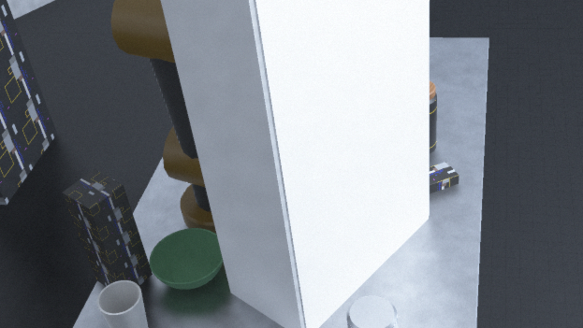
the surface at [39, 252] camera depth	225.5cm
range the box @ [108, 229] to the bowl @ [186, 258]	17.9cm
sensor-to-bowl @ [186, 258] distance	129.3cm
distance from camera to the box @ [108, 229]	115.8cm
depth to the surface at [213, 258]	127.6cm
